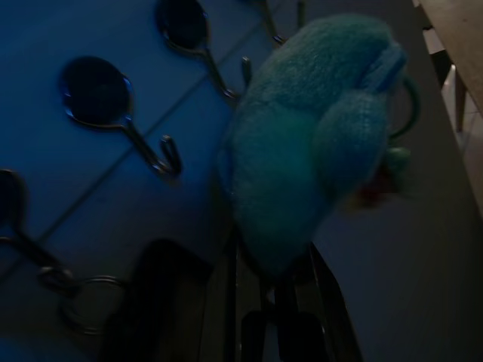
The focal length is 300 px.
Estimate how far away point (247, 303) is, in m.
0.065
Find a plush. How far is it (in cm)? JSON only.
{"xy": [309, 144], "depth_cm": 7.0}
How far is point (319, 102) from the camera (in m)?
0.074
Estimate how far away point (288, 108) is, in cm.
7.5
